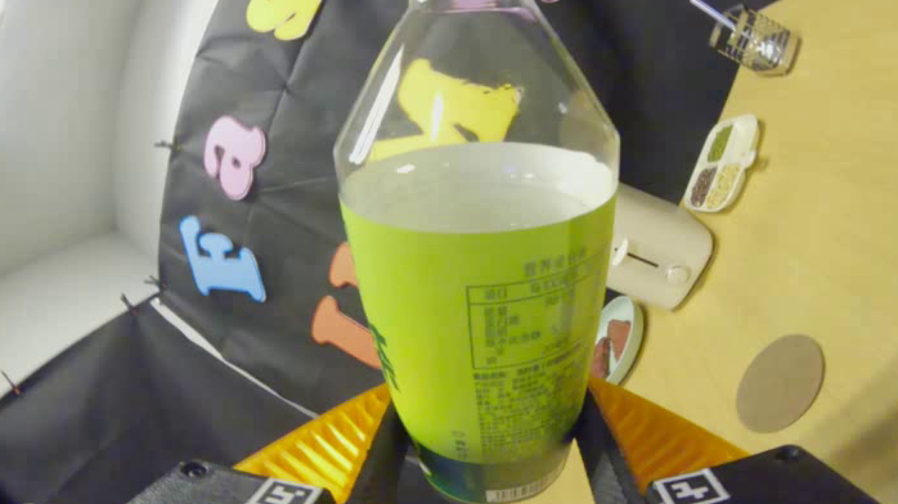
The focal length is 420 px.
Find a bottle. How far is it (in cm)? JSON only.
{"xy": [476, 140], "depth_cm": 7.7}
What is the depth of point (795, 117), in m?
0.438
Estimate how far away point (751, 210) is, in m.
0.478
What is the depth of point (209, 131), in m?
0.937
